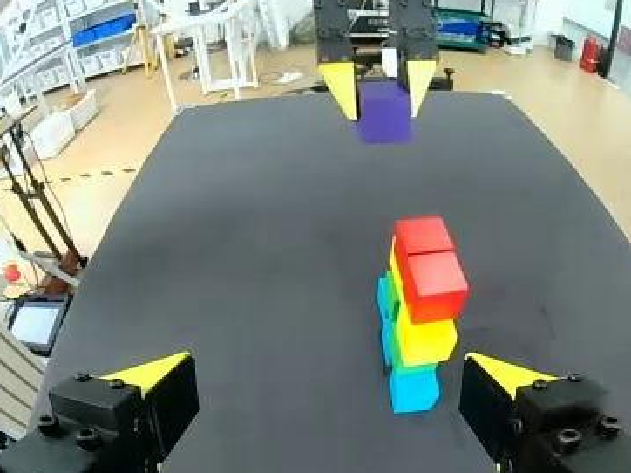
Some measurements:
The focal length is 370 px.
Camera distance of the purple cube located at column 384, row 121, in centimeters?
21.5
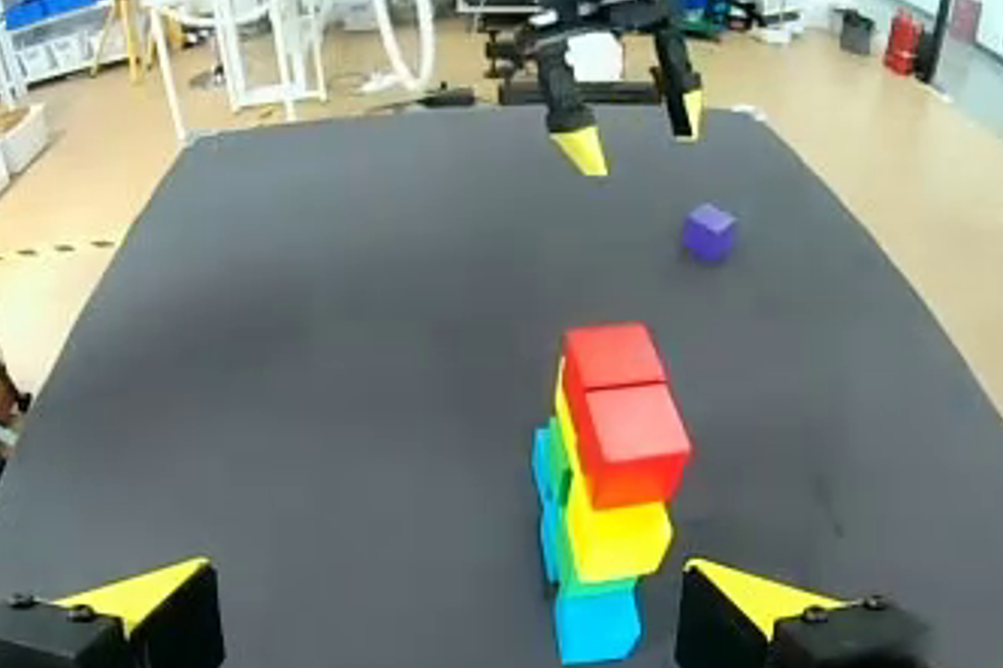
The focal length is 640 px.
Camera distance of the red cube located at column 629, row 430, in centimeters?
20.3
